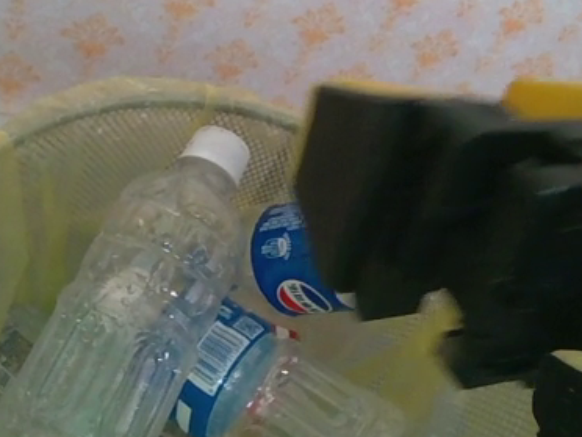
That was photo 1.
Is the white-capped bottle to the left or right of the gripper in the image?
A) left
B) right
A) left
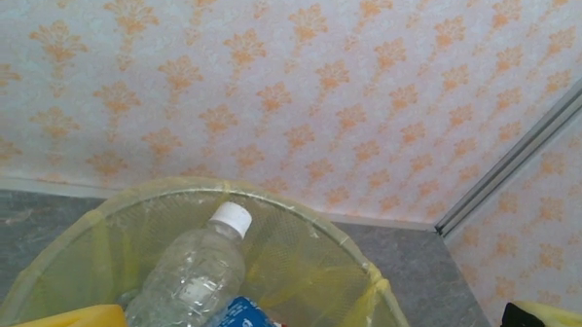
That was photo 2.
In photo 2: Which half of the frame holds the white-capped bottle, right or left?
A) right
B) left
B) left
